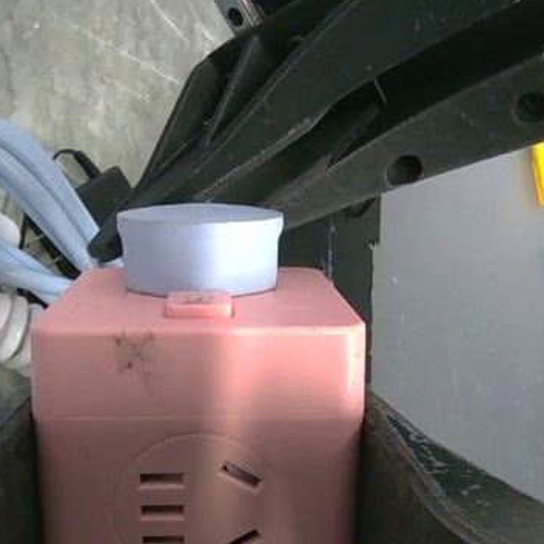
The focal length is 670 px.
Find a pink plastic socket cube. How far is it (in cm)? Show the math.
Position in the image: (199, 387)
Endpoints: (39, 446), (358, 444)
Apparent size = √((358 - 39)² + (446 - 444)²) = 319 px
Physical size ≈ 5.5 cm
Depth = focal length × physical size / apparent size = 670 × 5.5 / 319 = 11.6 cm
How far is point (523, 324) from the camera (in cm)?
69.6
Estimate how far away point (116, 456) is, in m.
0.114
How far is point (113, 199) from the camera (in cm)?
33.1
